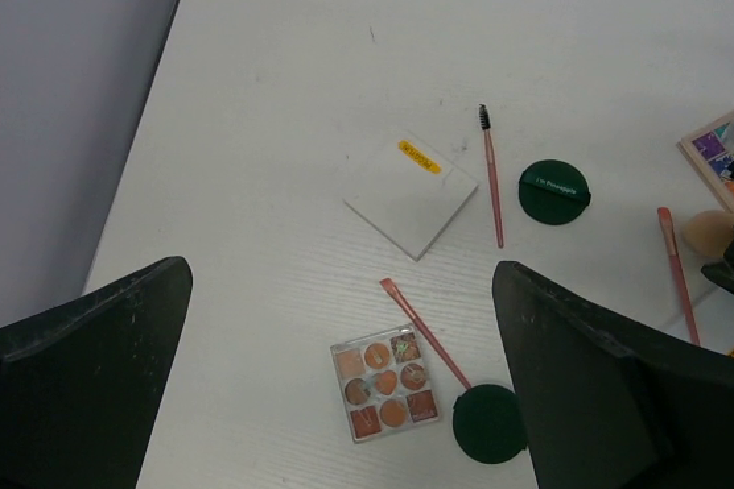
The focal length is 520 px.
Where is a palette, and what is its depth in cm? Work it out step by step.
Pixel: (382, 371)
Edge pixels: (370, 335), (397, 431)
Span in the image = sqrt((397 - 370)^2 + (431 - 335)^2) = 100 px
Physical span ≈ 6.9 cm
Distance = focal length * physical span / span in the image = 520 * 6.9 / 100 = 35.9 cm
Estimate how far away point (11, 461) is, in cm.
7.5
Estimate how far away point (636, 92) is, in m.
0.408
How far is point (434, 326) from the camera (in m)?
0.381
